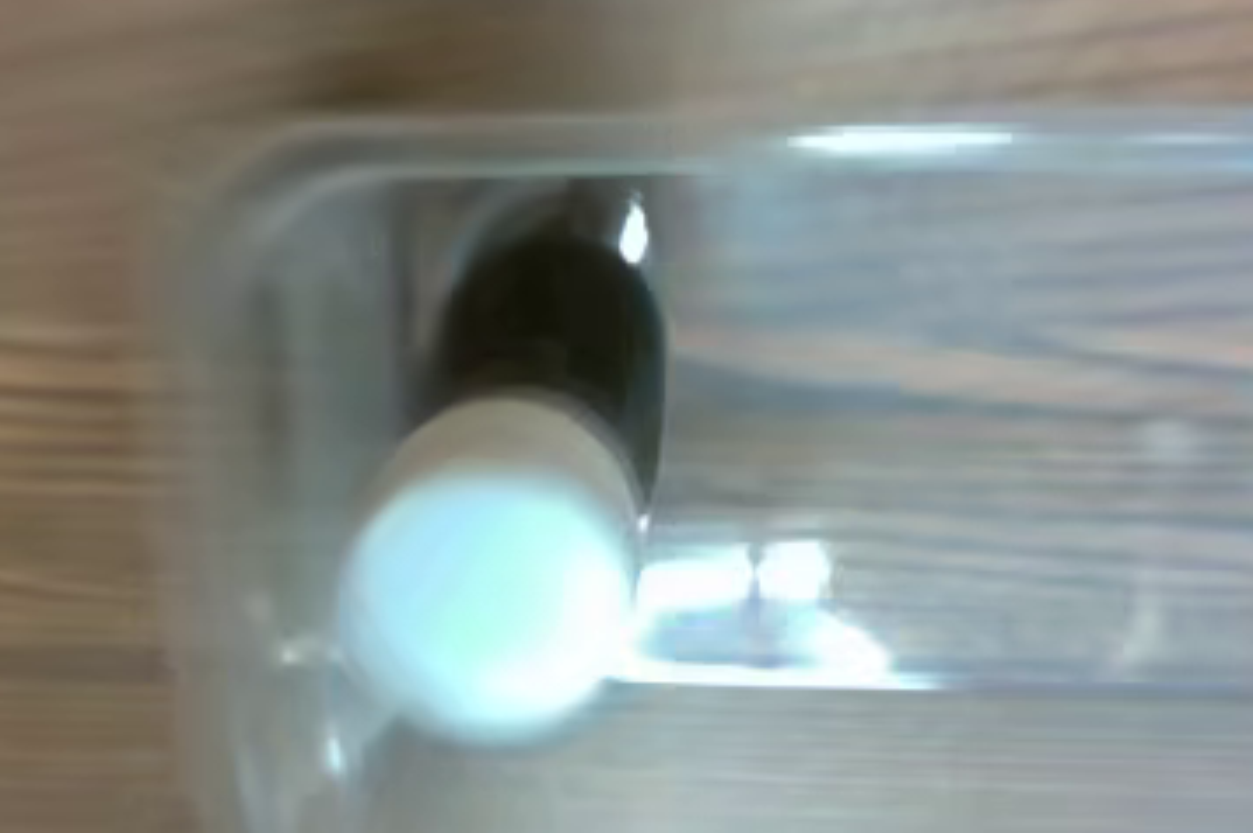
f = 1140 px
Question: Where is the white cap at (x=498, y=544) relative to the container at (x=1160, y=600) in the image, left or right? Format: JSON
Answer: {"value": "left"}

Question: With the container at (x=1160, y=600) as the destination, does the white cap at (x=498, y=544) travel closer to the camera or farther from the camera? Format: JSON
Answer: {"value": "farther"}

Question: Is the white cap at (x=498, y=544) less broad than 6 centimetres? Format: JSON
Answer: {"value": true}

